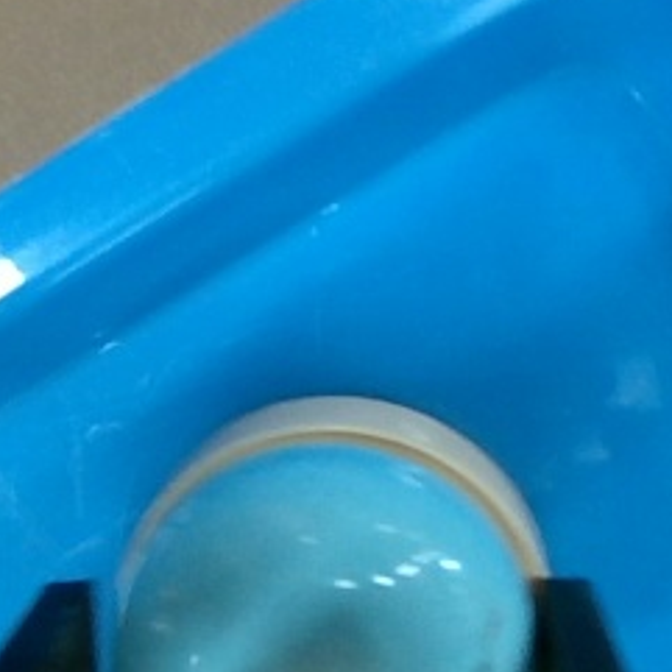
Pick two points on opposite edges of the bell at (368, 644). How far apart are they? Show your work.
Actual span: about 5.3 cm
Opposite edges: (116, 629), (531, 654)
Span in the image = sqrt((531 - 116)^2 + (654 - 629)^2) = 416 px
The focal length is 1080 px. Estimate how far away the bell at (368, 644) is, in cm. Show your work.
Depth = focal length * actual span / span in the image = 1080 * 5.3 / 416 = 13.8 cm
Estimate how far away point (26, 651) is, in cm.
13.3
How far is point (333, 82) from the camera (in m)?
0.130
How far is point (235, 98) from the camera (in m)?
0.130
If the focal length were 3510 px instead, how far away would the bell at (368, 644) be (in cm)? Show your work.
Depth = focal length * actual span / span in the image = 3510 * 5.3 / 416 = 44.7 cm
